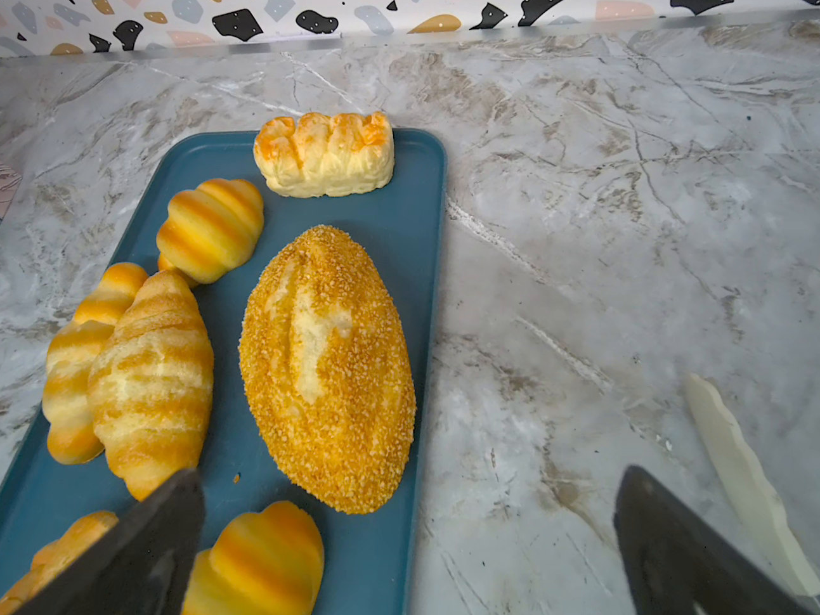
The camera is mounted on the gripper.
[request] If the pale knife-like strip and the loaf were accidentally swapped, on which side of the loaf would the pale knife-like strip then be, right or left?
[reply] left
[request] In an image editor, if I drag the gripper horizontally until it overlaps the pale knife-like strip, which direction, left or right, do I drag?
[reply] right
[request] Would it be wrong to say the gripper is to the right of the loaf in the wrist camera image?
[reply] no
